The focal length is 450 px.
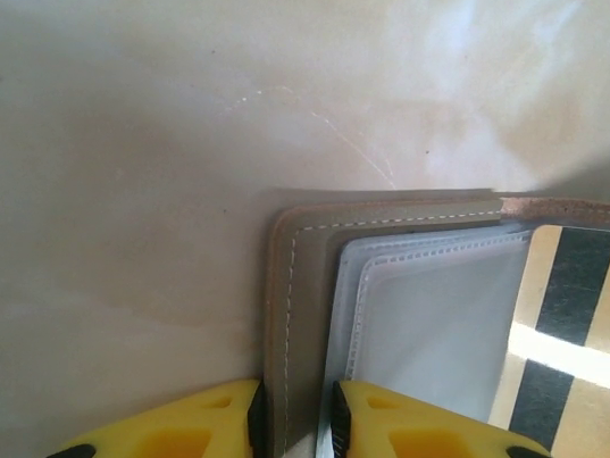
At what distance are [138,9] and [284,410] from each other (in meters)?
0.074

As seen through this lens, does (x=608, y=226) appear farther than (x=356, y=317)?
Yes

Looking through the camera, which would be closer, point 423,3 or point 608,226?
point 423,3

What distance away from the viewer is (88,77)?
0.197ft

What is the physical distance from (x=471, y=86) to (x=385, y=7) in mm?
27

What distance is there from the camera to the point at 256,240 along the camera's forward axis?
80mm

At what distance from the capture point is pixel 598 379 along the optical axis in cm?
11.0

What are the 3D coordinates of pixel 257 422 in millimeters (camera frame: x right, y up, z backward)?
(-9, -36, -82)

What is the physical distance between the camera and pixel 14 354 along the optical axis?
67 mm

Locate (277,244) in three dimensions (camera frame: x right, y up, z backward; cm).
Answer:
(-0.5, -0.3, -7.9)

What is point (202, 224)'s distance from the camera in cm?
7.4

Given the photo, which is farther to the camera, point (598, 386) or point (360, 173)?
point (598, 386)

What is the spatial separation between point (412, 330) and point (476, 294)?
0.019 m

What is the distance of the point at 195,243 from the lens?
0.246 ft

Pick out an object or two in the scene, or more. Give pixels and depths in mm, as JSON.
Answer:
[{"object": "holder", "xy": [282, 300], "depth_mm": 82}]

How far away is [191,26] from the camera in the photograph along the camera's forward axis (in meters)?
0.064

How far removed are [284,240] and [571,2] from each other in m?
0.082

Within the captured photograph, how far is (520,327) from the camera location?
0.116m
